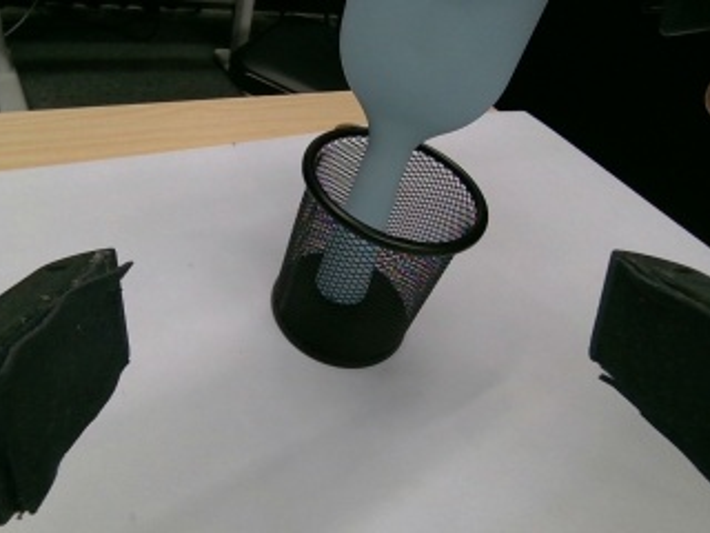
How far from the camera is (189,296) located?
0.26m

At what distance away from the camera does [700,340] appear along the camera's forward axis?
0.07 m

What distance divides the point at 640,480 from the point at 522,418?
71mm

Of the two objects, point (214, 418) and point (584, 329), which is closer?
point (214, 418)

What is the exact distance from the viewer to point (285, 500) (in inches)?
8.15

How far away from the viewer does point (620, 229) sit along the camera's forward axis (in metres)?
0.47

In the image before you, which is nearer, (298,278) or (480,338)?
(298,278)

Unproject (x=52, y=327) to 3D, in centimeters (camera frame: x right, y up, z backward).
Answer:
(-4.3, -0.9, -6.5)

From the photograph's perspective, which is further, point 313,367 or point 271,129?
point 271,129

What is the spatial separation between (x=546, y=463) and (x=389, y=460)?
9.2cm

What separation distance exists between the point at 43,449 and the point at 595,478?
0.28m

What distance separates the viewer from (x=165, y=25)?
1.85m

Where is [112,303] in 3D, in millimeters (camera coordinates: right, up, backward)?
(-42, -6, -80)

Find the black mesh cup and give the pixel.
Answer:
(380, 267)

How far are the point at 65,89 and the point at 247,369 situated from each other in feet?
4.97

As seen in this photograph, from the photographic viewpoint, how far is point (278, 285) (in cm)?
26.6

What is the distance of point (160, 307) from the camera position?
0.25 meters

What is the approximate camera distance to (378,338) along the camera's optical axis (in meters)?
0.25
